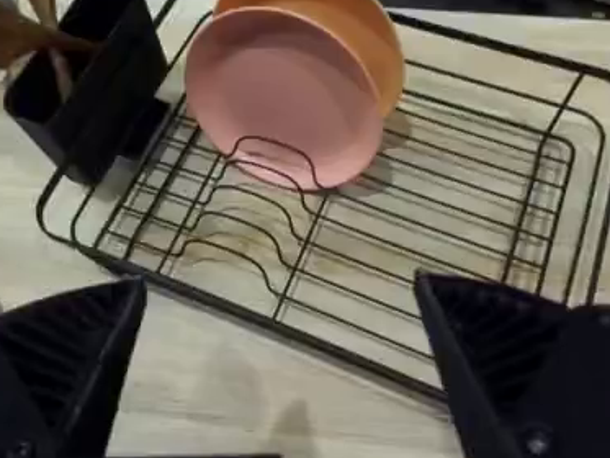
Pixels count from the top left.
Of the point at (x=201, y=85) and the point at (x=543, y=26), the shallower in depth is the point at (x=201, y=85).
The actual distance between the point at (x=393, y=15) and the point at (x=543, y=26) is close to 18.9 centimeters.
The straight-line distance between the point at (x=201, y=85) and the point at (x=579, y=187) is 35.6 centimeters.
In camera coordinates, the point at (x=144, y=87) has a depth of 54.0 centimeters.
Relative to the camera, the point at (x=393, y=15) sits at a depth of 56.3 centimeters.
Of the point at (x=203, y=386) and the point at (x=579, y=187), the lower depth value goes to the point at (x=203, y=386).
